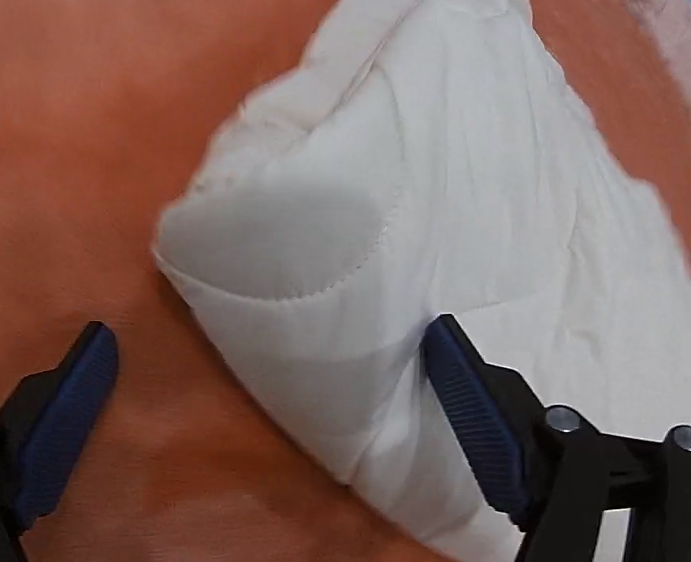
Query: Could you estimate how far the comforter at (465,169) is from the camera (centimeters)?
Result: 14.9 cm
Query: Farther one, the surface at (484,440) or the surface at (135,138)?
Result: the surface at (135,138)
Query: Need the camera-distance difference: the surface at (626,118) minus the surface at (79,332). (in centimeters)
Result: 39.9 cm
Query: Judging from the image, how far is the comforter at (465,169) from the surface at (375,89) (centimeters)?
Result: 4.3 cm
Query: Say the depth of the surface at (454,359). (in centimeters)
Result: 11.2 cm
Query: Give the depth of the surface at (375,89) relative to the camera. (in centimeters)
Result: 12.3 cm
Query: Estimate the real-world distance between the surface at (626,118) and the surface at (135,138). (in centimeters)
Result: 58.2 cm
